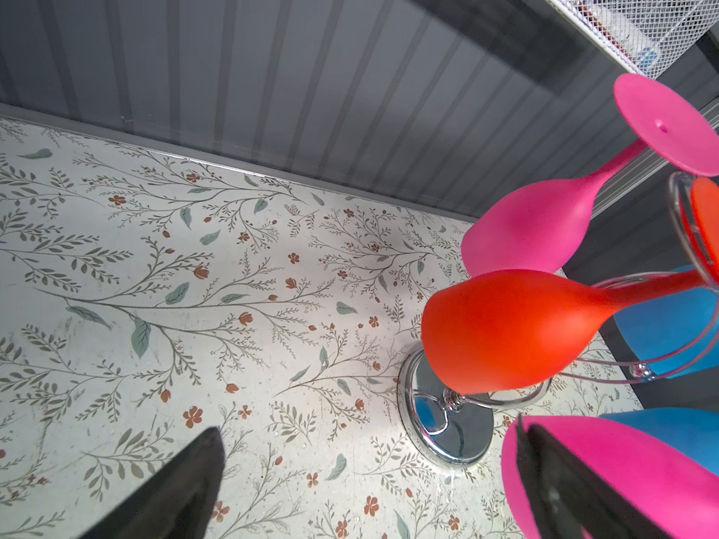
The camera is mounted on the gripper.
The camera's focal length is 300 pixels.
How far from the camera would you say point <417, 103> is?
A) 49 cm B) 12 cm C) 24 cm
=> A)
Point <27, 304> — depth?
A) 29 cm B) 61 cm C) 42 cm D) 20 cm
=> A)
Taking depth into account, what's the distance between point <53, 499> and point <399, 171>?
A) 58 cm B) 28 cm
=> A)
Compute the norm of the vector from point <270, 377> to point <170, 163>.
A) 31 cm B) 54 cm
=> A)
Out of point <170, 163> and point <270, 377>, which is closer in?
A) point <170, 163> B) point <270, 377>
=> B)
How far is point <53, 499> from where the picture was taken?
A) 23 cm B) 83 cm C) 44 cm D) 156 cm
=> A)
